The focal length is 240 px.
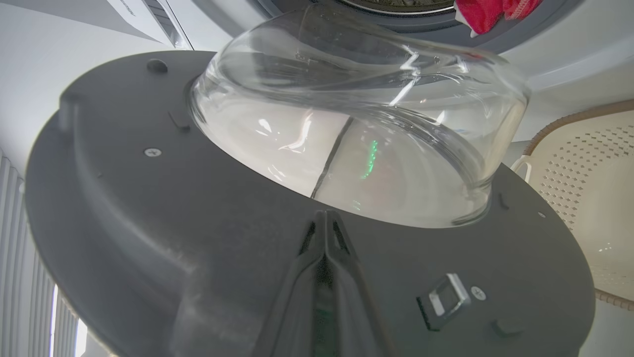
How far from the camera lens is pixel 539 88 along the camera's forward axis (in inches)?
12.68

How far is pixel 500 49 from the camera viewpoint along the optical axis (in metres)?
0.28

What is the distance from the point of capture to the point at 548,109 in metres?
0.38

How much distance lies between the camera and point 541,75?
12.05 inches

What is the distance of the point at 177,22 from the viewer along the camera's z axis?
35.8cm

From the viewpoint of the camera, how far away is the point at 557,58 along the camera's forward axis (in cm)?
27.7

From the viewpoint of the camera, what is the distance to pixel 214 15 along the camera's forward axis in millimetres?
326

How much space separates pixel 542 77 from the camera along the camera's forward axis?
1.007 ft
